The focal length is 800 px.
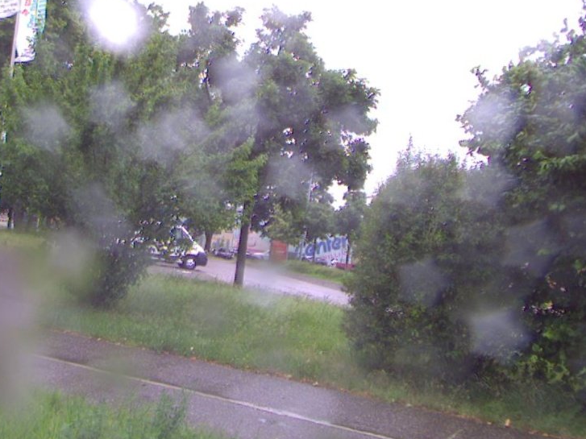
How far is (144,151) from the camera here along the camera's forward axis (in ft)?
41.5

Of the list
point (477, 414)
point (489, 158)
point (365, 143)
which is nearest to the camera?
point (477, 414)

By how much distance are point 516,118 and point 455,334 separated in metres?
2.48

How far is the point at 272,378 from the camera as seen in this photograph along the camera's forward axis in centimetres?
953

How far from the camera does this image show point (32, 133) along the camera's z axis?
1230 cm

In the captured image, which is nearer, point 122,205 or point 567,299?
point 567,299

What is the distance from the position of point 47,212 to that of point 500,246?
701cm

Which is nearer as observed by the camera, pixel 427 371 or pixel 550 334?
pixel 550 334

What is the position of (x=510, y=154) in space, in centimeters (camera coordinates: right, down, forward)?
(234, -68, 938)

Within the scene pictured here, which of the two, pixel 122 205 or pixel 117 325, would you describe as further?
pixel 122 205

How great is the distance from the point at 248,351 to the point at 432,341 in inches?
91.6

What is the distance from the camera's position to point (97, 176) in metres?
12.9

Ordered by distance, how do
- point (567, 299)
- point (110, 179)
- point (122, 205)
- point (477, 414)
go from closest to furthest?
point (477, 414) → point (567, 299) → point (110, 179) → point (122, 205)

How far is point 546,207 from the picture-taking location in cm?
907

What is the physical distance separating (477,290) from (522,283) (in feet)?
3.12

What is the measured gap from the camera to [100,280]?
13217mm

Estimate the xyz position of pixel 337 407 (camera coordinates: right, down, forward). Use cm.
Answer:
(43, 188, 835)

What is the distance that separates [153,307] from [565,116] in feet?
26.4

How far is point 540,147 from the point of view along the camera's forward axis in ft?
29.5

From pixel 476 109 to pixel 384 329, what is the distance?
277cm

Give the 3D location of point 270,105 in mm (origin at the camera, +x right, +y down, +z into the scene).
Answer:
(-570, -2424, 18026)

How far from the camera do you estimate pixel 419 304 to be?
9.75 metres

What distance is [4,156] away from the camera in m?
12.2
